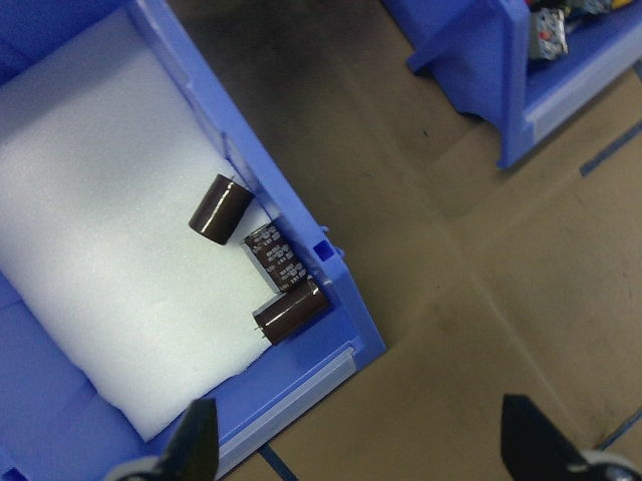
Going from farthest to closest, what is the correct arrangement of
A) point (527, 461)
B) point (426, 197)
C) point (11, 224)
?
point (426, 197)
point (11, 224)
point (527, 461)

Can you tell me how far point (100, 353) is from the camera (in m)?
0.343

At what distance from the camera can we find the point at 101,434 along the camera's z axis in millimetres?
322

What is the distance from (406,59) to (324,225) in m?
0.155

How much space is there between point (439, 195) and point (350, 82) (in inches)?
4.81

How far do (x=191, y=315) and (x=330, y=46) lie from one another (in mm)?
240

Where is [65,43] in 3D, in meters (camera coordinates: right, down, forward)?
(-0.182, -0.138, 0.323)

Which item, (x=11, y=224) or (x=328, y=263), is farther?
(x=11, y=224)

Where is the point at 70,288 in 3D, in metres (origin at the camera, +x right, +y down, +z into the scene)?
(-0.185, 0.035, 0.336)

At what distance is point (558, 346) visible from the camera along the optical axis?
1.421ft

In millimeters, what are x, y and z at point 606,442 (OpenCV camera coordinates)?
(274, 198, 450)

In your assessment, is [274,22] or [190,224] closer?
[190,224]

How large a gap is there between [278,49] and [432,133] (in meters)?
0.145

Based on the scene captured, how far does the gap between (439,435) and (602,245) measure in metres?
0.233

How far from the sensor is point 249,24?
0.364m

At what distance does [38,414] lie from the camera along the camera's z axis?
28.2cm

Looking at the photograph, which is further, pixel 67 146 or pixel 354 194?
pixel 354 194

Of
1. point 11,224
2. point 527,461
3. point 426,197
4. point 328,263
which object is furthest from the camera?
point 426,197

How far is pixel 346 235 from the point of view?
391mm

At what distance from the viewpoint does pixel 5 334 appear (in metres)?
0.297

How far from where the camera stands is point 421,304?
407mm

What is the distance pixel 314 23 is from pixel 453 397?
34.4cm

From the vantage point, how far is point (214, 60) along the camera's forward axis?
1.186 feet
